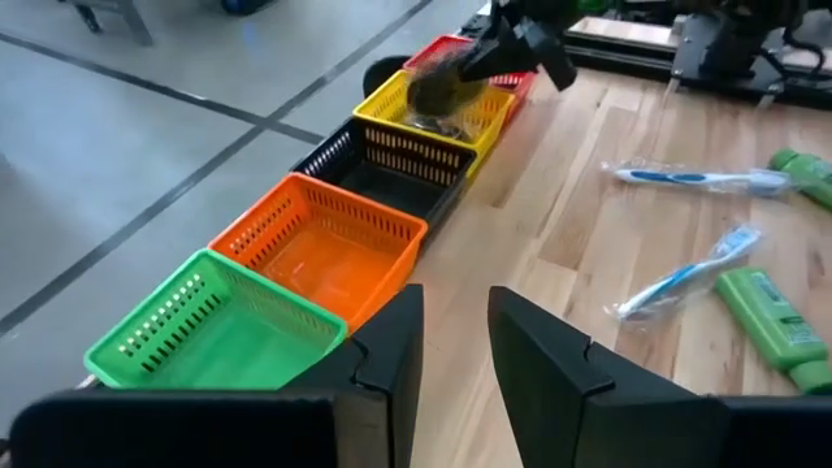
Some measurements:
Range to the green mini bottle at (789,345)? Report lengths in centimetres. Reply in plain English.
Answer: It's 29.9 centimetres away.
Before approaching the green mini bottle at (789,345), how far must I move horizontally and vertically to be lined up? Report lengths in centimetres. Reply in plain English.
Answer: Jog 25.5 centimetres right and 11.9 centimetres down.
